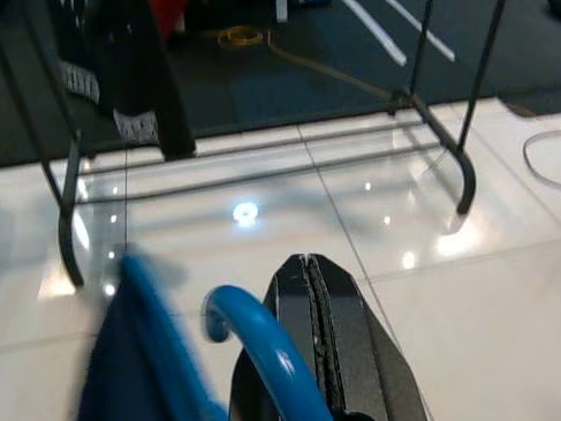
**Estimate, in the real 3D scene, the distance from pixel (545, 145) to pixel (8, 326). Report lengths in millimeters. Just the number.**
1450

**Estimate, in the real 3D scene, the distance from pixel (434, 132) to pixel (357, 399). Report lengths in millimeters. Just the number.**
1233

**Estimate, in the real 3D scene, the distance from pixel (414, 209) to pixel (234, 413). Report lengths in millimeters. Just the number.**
1166

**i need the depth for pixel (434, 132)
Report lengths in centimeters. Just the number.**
121.8

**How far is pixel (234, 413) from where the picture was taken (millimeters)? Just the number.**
70

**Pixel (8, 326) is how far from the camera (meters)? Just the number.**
0.955

